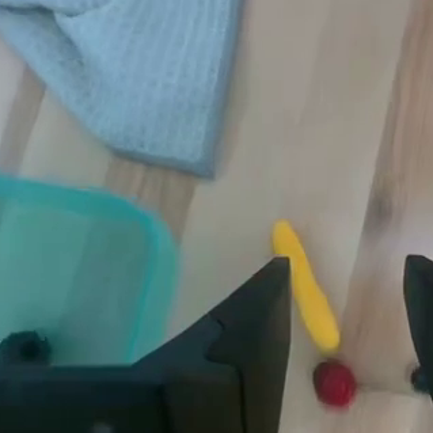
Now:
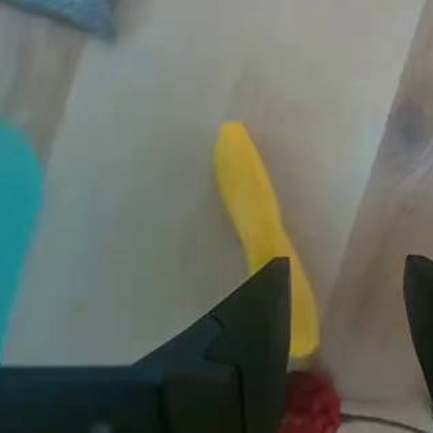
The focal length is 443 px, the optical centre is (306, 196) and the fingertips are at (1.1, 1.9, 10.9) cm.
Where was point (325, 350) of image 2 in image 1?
[343, 346]
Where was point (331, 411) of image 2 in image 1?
[351, 392]
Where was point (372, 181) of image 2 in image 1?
[361, 244]
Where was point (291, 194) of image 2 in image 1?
[315, 256]
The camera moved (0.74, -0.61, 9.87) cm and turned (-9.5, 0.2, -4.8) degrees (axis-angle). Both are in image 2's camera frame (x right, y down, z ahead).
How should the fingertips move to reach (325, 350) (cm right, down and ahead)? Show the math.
In image 1: (343, 346)
Lens distortion: small
Without the rotation = (343, 346) rotated by (9.5, -0.2, 4.8) degrees = (331, 270)
Parallax in y = 270 - 350 = -80 px
Pixels from centre = 270 - 196 = 74 px
Depth = (focal length × move down - pixels from centre × move ahead) / parallax = (443 × (-0.61) - 74 × 9.87) / (-80) = (-270.23 - 730.38) / (-80) = -1000.61 / (-80) = 12.5 cm
Right of the camera = (x - centre x) × depth / focal length = (325 - 306) × 12.5 / 443 = 0.5 cm
Down from the camera = (y - centre y) × depth / focal length = (350 - 196) × 12.5 / 443 = 4.3 cm
From the fingertips = (right, down, depth) - fingertips = (0.5, 4.3, 12.5) - (1.1, 1.9, 10.9) = (-0.6, 2.4, 1.6) cm
If I closed now, would that point be between the fingertips? no
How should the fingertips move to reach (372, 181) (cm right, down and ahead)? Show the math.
In image 1: (361, 244)
Lens distortion: small
Without the rotation = (361, 244) rotated by (9.5, -0.2, 4.8) degrees = (358, 175)
Parallax in x = 358 - 372 = -14 px
Pixels from centre = 358 - 306 = 52 px
Depth = (focal length × move right - pixels from centre × move ahead) / parallax = (443 × 0.74 - 52 × 9.87) / (-14) = (327.82 - 513.24) / (-14) = -185.42 / (-14) = 13.2 cm
Right of the camera = (x - centre x) × depth / focal length = (372 - 306) × 13.2 / 443 = 2.0 cm
Down from the camera = (y - centre y) × depth / focal length = (181 - 196) × 13.2 / 443 = -0.4 cm
From the fingertips = (right, down, depth) - fingertips = (2.0, -0.4, 13.2) - (1.1, 1.9, 10.9) = (0.9, -2.3, 2.3) cm
If I closed now, would that point be between the fingertips? no
